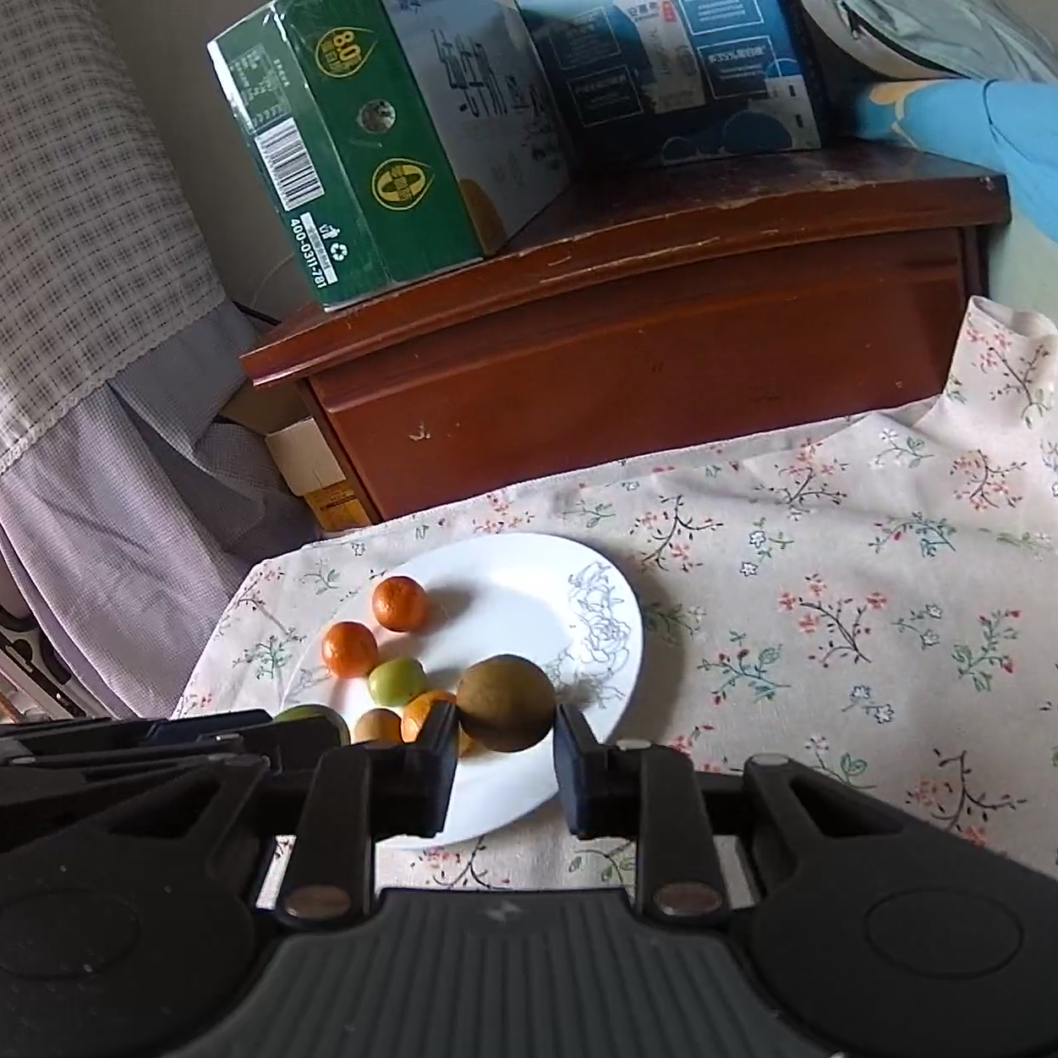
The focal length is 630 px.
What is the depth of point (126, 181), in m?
0.475
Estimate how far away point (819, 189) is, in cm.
25.7
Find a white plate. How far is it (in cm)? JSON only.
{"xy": [540, 597], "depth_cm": 35.6}
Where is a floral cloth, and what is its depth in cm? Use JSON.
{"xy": [940, 605], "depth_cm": 25.2}
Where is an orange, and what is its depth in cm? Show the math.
Position in the image: (348, 647)
Opposite edges: (320, 649), (377, 649)
Apparent size = 377 − 320 = 57 px
True size ≈ 3.3 cm
Distance from the camera = focal length × true size / apparent size = 630 × 3.3 / 57 = 36.5 cm
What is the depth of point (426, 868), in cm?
25.4
